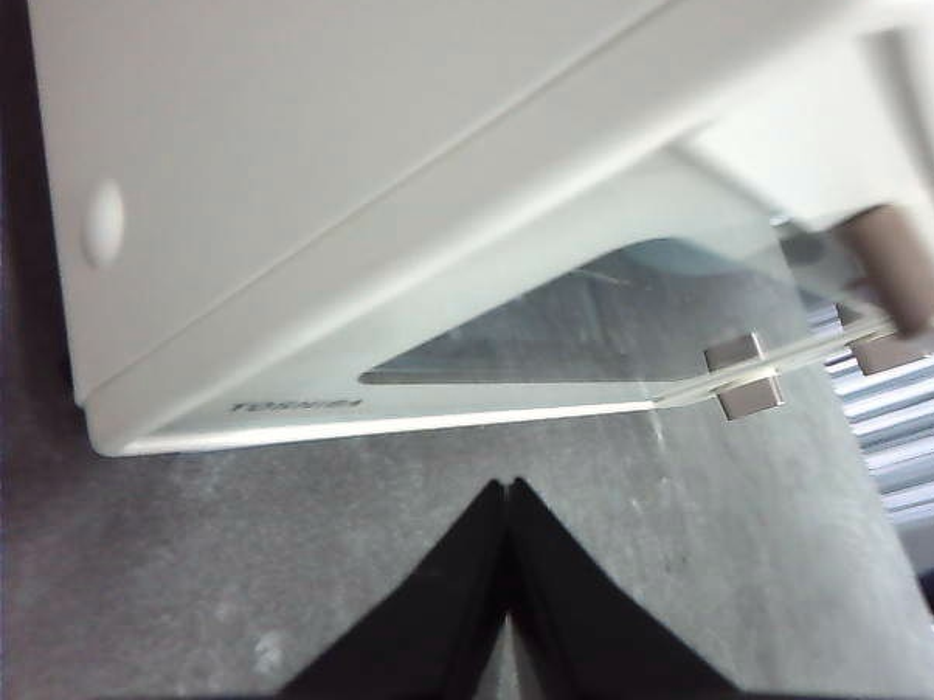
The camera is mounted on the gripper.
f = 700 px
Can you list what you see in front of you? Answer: I see a white Toshiba appliance with a clear panel, small metallic clip-like pieces, a blurry brown cylindrical part, a grey surface, a ridged silvery area and my dark gripper fingers.
Before approaching the oven at pixel (311, 112), how far must I move horizontally and vertically to be lined up? Roughly is fine. Tell me briefly. Answer: You'd go 34 mm to the left and 63 mm up.
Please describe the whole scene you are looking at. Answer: A white, boxy Toshiba appliance fills the upper part of the view, and a see-through panel with metallic clip-like pieces extends to the right. It sits above a worn grey surface, with a blurry brown cylindrical part at the right and a ridged silvery area beyond. The dark fingers of my gripper reach in from the bottom.
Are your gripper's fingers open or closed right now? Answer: My gripper looks closed, with its dark fingertips together.
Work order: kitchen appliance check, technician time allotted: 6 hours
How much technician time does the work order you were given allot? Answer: 6 hours
